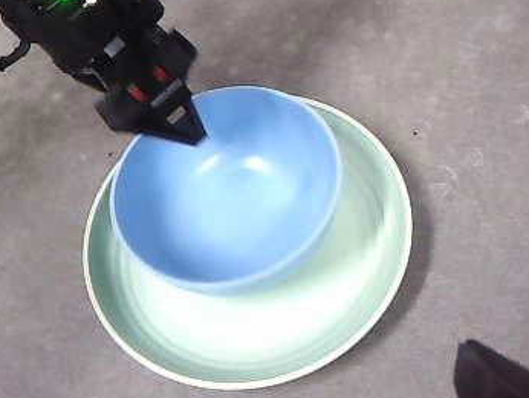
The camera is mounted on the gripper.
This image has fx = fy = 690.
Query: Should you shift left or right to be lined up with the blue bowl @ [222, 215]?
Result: right
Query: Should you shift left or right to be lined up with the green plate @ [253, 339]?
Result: right
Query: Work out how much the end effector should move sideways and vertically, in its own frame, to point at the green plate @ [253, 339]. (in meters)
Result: right 0.030 meters and down 0.151 meters
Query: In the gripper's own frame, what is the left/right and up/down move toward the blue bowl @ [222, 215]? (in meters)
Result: right 0.013 meters and down 0.100 meters
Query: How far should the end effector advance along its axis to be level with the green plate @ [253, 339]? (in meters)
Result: approximately 0.242 meters
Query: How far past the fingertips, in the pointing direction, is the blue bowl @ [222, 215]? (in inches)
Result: approximately 12.2 inches
